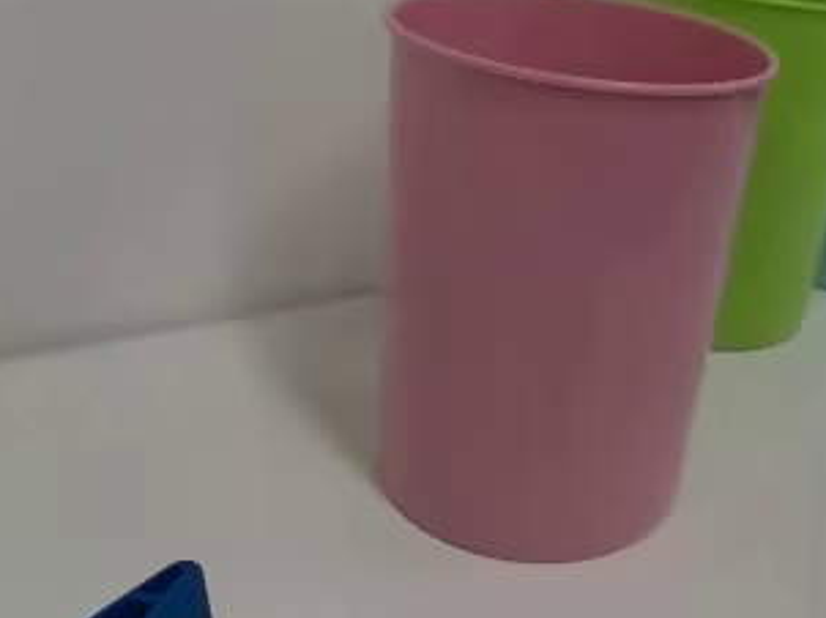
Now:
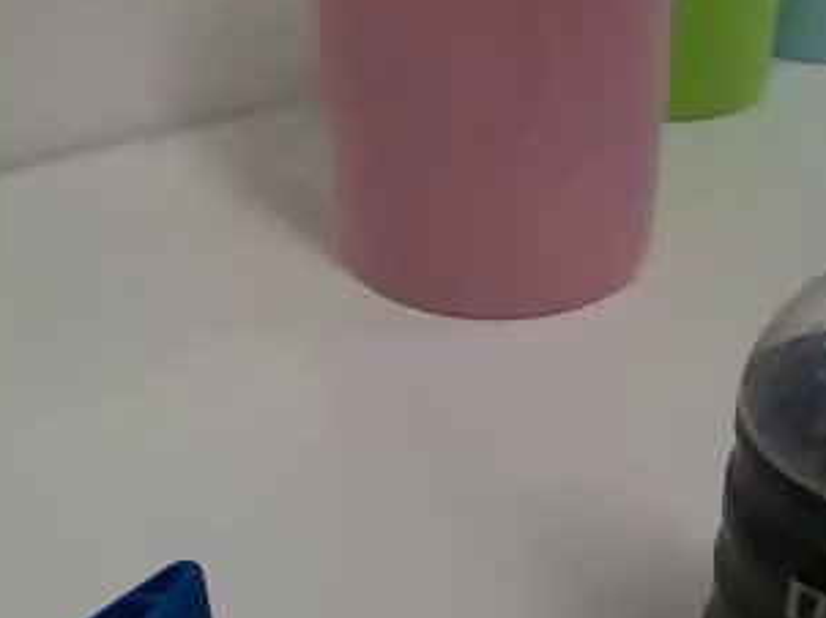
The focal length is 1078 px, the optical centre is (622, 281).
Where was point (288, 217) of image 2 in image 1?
[330, 423]
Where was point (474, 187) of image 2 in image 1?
[516, 436]
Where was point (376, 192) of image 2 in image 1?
[420, 427]
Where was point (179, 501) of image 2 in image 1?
out of view
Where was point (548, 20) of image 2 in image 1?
[604, 294]
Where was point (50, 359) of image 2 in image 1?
[85, 563]
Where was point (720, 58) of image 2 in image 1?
[762, 295]
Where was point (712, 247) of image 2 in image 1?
[739, 497]
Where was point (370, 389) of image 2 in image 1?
out of view
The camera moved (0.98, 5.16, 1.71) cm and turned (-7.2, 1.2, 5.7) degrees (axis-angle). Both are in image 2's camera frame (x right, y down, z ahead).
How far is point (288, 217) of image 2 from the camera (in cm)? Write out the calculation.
Match in image 1: (330, 423)
Lens distortion: small
Corrected for the turn = (330, 423) rotated by (7.2, -1.2, -5.7) degrees = (318, 317)
Disparity in y = 317 - 217 = 100 px
Pixels from centre = 317 - 281 = 36 px
Depth = (focal length * move down - pixels from centre * move ahead) / disparity = (1078 * 5.16 - 36 * 1.71) / 100 = (5562.48 - 61.56) / 100 = 5500.92 / 100 = 55.0 cm
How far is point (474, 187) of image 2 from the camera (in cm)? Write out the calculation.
Match in image 1: (516, 436)
Lens distortion: small
Corrected for the turn = (516, 436) rotated by (7.2, -1.2, -5.7) degrees = (504, 311)
Disparity in y = 311 - 187 = 124 px
Pixels from centre = 311 - 281 = 30 px
Depth = (focal length * move down - pixels from centre * move ahead) / disparity = (1078 * 5.16 - 30 * 1.71) / 124 = (5562.48 - 51.3) / 124 = 5511.18 / 124 = 44.4 cm
